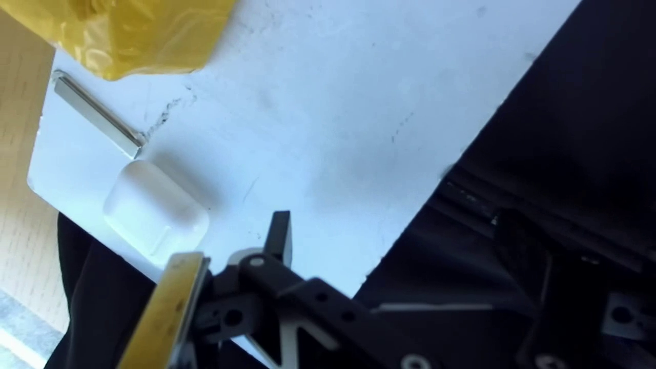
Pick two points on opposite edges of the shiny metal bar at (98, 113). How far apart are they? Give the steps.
Physical size: about 6.2 cm
Edge pixels: (52, 74), (139, 149)
Size in the image = sqrt((139 - 52)^2 + (149 - 74)^2) = 115 px
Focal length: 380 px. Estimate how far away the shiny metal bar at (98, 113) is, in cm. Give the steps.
Depth = focal length * physical size / size in the image = 380 * 6.2 / 115 = 20.5 cm
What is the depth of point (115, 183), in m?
0.190
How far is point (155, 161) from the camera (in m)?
0.200
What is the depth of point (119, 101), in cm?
19.5
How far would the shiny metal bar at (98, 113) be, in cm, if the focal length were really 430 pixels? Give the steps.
Depth = focal length * physical size / size in the image = 430 * 6.2 / 115 = 23.2 cm
